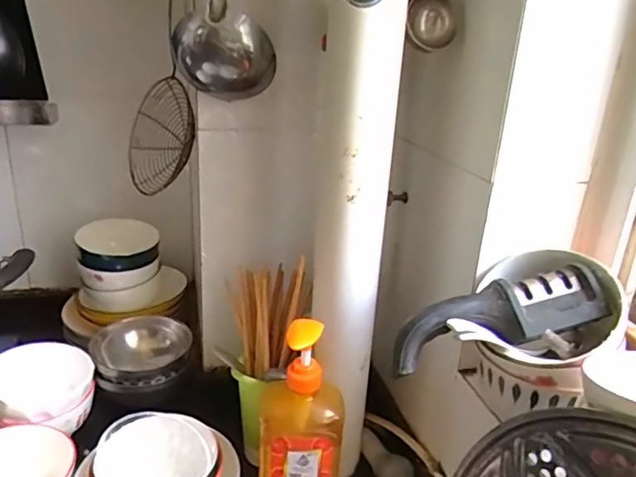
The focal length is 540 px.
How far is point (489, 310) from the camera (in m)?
0.466
